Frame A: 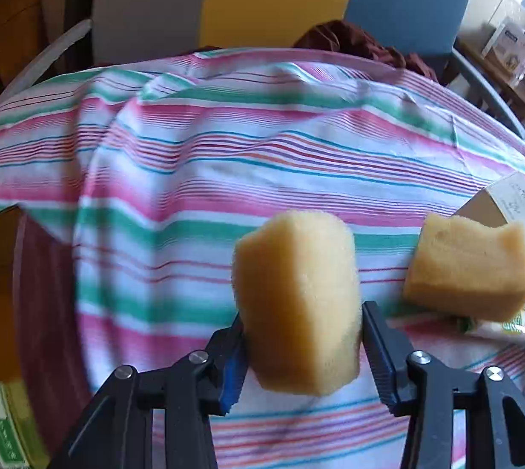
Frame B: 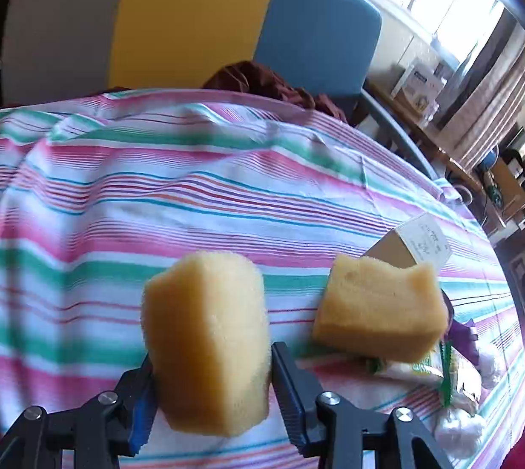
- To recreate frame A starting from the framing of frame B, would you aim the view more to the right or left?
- left
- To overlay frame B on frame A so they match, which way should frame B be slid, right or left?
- right
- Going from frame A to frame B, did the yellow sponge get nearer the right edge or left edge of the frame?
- left edge
